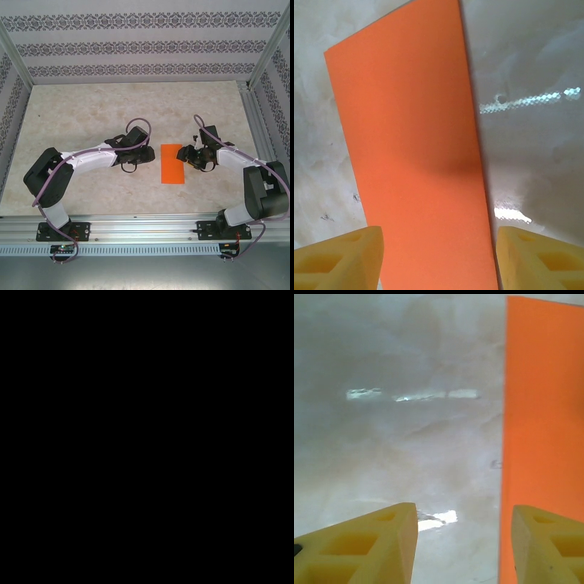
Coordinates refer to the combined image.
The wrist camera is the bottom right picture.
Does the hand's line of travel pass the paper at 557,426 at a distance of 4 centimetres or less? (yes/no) No
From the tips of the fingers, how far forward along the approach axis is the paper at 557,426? 9.7 centimetres
